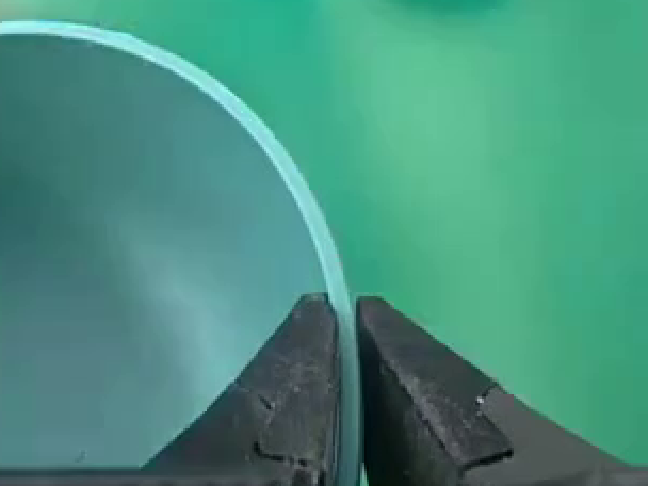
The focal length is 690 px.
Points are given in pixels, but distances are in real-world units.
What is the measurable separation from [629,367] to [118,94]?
1.186 feet

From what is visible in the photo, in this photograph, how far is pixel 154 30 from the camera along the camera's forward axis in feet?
1.806

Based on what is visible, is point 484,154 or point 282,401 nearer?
point 282,401

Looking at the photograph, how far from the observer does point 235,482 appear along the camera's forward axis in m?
0.036

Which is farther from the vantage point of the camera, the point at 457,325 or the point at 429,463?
the point at 457,325

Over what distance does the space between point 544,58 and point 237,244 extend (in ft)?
1.399

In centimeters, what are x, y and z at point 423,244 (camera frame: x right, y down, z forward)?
(6.3, 0.0, 44.9)

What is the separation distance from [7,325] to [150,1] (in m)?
0.470

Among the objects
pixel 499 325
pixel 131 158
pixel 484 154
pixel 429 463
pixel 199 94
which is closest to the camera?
pixel 429 463

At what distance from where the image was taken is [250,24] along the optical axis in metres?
0.543

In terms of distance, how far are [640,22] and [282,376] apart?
1.727ft

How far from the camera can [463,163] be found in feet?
1.552

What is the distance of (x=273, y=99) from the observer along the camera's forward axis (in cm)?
50.9

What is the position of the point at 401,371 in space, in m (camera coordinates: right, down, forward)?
(0.009, 0.014, 0.079)

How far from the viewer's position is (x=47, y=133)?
0.143 m

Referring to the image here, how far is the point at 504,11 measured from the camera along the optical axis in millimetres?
528

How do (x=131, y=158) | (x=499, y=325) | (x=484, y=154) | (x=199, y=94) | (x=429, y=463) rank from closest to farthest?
(x=429, y=463) < (x=199, y=94) < (x=131, y=158) < (x=499, y=325) < (x=484, y=154)

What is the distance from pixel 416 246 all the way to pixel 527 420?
382mm

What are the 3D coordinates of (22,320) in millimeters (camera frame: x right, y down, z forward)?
(-70, 18, 158)

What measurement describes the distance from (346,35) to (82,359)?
0.424m

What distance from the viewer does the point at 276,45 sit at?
0.532 m

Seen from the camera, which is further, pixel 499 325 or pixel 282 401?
pixel 499 325

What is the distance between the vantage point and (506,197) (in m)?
0.459
